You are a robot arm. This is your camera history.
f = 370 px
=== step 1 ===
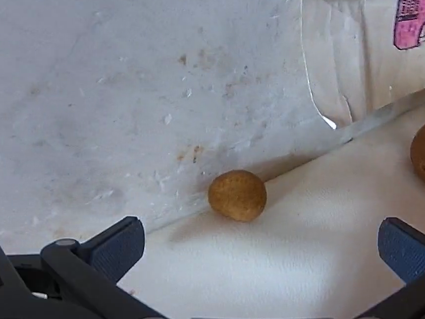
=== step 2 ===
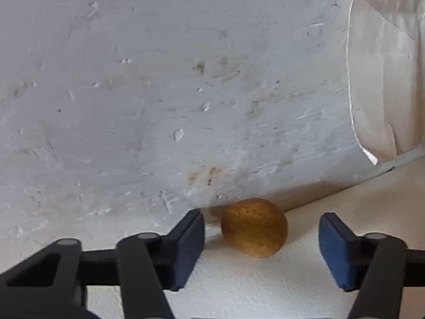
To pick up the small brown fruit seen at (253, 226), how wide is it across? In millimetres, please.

30 mm

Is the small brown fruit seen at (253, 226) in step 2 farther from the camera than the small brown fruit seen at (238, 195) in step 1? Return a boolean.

False

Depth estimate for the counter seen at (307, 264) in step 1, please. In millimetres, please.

177 mm

